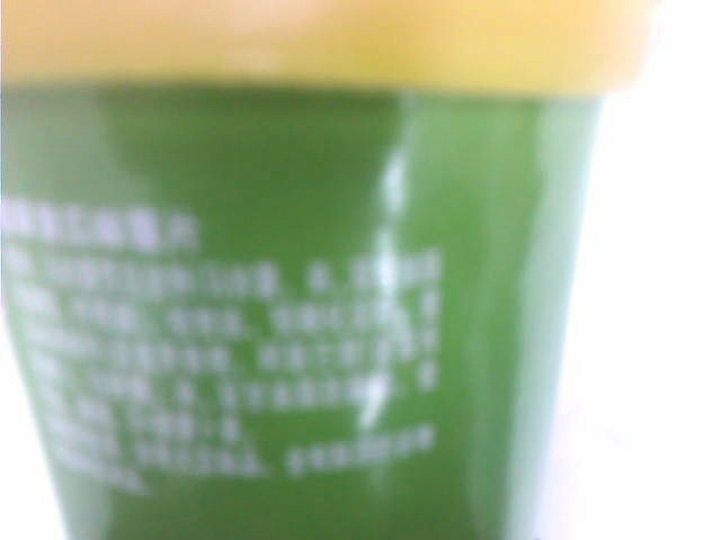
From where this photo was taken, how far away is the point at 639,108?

It's about 94 millimetres away.

